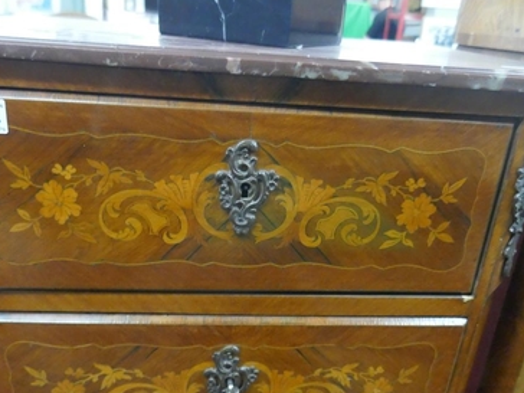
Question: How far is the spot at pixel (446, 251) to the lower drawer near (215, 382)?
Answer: The segment joining the spot at pixel (446, 251) and the lower drawer near (215, 382) has a length of 256 millimeters.

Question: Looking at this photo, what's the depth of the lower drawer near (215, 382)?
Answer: The camera is separated from the lower drawer near (215, 382) by 701 millimeters.

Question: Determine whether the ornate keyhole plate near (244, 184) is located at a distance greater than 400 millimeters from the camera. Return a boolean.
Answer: True

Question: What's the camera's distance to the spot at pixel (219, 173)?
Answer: The estimated depth of the spot at pixel (219, 173) from the camera is 610 millimeters.

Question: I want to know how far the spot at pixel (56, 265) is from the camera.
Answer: The spot at pixel (56, 265) has a depth from the camera of 641 millimeters.

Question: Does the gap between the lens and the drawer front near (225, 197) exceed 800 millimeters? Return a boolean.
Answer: False

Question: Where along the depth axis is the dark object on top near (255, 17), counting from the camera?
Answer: From the viewpoint of this photo, the dark object on top near (255, 17) is 680 millimeters away.

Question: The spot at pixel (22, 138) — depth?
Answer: Relative to the camera, the spot at pixel (22, 138) sits at a depth of 594 millimeters.

